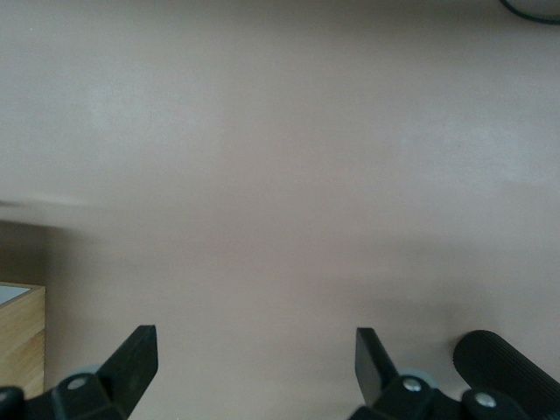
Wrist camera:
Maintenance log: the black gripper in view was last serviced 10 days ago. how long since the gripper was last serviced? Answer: 10 days
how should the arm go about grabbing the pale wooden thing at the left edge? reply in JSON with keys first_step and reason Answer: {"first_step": "move the camera left to see the whole object", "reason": "it is cut off by the frame, so its full shape and grasp points are not visible"}
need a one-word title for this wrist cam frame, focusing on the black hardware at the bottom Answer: Gripper
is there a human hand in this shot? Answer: No, there's no human hand in view.
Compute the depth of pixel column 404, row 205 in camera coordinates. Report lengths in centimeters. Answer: 54.8
